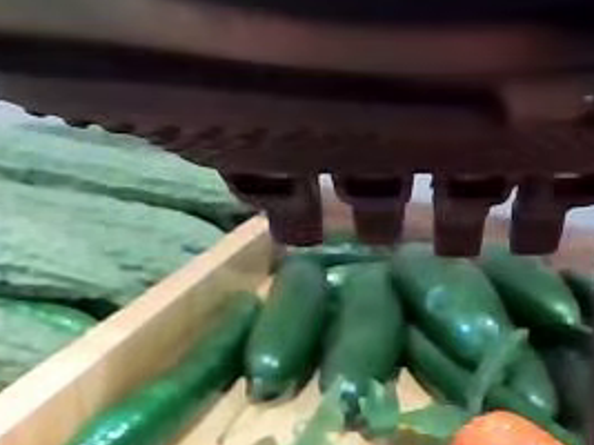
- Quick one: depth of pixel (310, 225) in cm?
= 13.1
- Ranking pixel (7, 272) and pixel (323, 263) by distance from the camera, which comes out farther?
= pixel (323, 263)
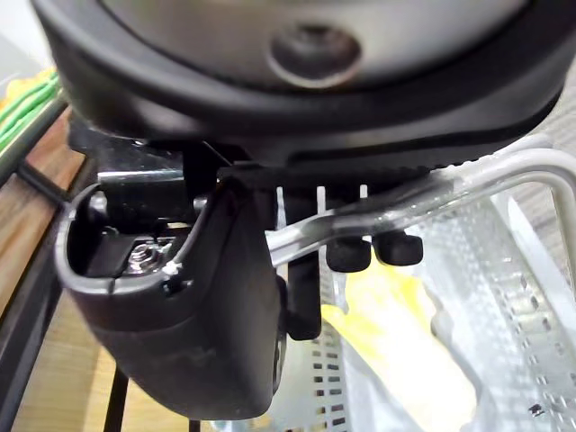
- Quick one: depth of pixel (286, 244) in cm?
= 10.6
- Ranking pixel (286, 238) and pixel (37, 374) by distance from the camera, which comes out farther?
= pixel (37, 374)
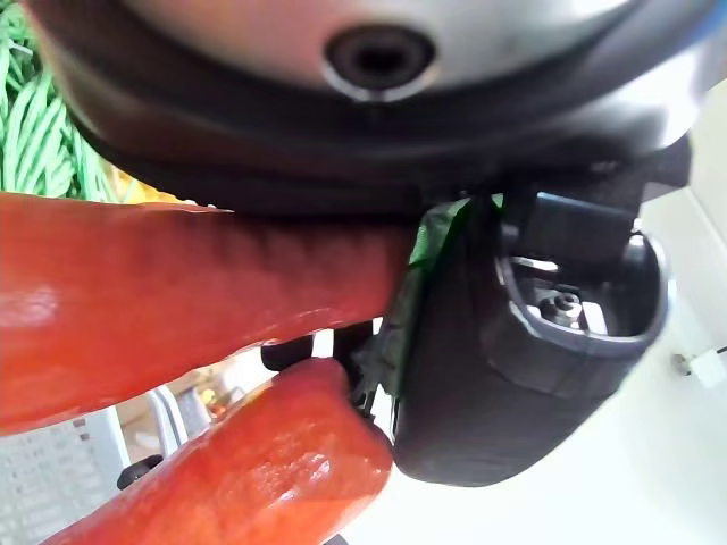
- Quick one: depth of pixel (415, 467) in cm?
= 8.9
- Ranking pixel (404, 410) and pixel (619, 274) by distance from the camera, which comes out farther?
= pixel (404, 410)
